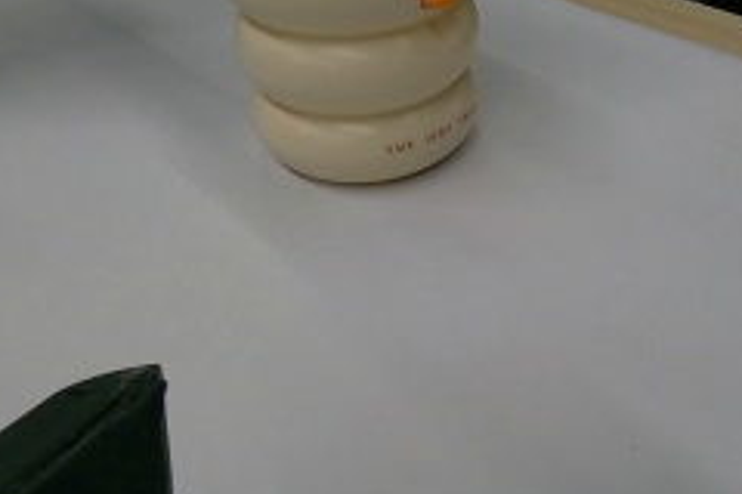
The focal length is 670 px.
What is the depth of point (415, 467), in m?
0.198
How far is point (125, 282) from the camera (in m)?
0.260
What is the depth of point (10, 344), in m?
0.242
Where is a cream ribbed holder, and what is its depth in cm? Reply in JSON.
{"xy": [360, 35], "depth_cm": 24.4}
